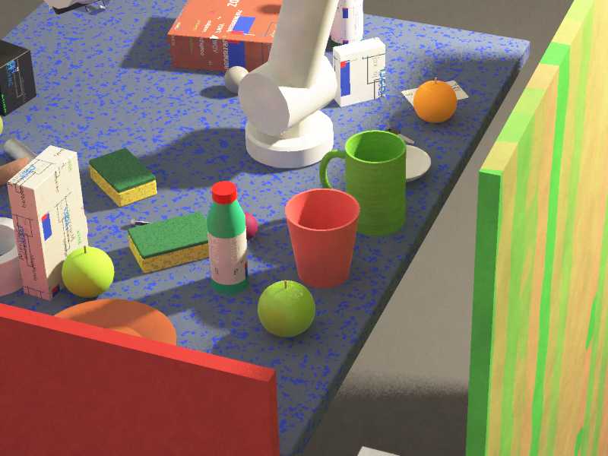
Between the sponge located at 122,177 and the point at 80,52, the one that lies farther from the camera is the point at 80,52.
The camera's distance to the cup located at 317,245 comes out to 194 cm.
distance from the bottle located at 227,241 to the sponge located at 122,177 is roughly 27 cm
